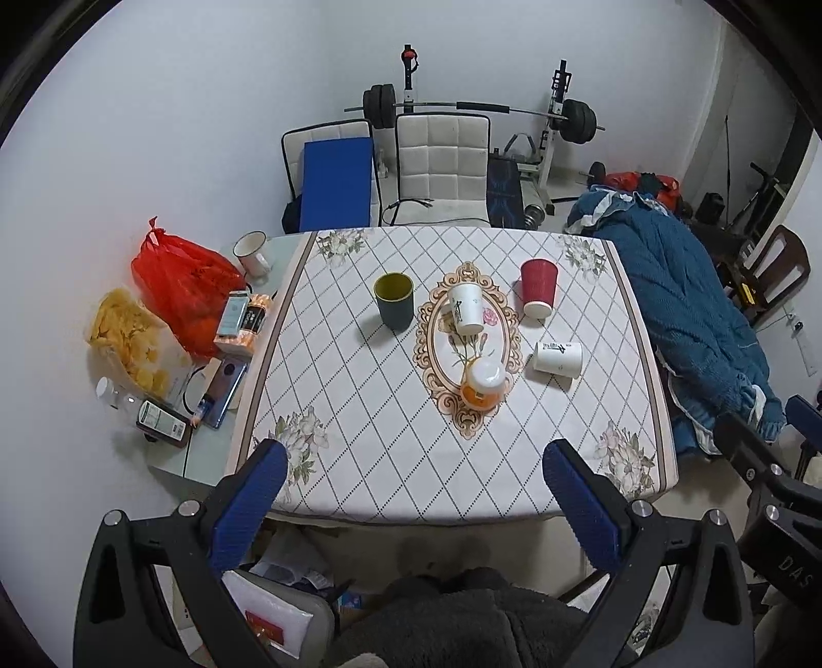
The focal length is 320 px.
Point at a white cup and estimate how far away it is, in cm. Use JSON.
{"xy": [552, 358], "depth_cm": 54.3}
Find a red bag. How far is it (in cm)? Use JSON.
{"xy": [186, 281], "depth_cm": 55.7}
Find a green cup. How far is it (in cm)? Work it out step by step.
Pixel: (392, 288)
Edges: (393, 273), (394, 330)
Apparent size = √((394 − 393)² + (330 − 273)²) = 57 px
Physical size ≈ 11.5 cm
Distance from the camera = focal length × physical size / apparent size = 320 × 11.5 / 57 = 64.6 cm
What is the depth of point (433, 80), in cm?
156.1
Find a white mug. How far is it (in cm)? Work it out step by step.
Pixel: (466, 295)
Edges: (464, 283), (470, 335)
Apparent size = √((470 − 464)² + (335 − 283)²) = 52 px
Physical size ≈ 10.5 cm
Distance from the camera = focal length × physical size / apparent size = 320 × 10.5 / 52 = 64.6 cm
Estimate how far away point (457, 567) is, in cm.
98.6
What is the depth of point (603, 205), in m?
1.459
